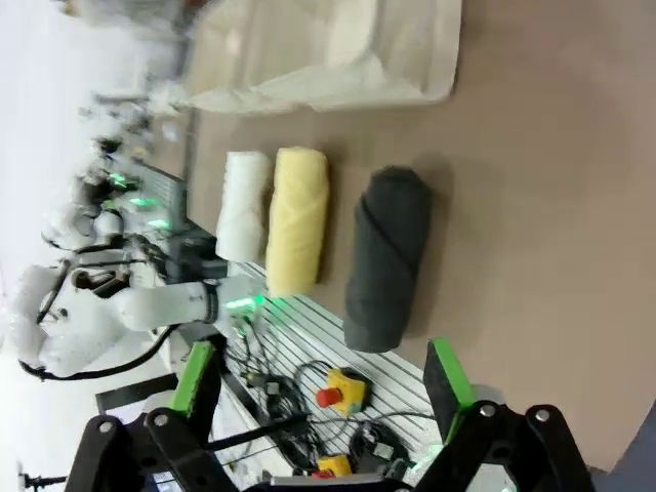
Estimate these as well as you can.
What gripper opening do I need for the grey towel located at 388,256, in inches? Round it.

Something like 3 in.

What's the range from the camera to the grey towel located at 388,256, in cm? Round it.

I'd say 39 cm.

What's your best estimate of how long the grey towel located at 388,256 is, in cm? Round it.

Probably 21 cm.

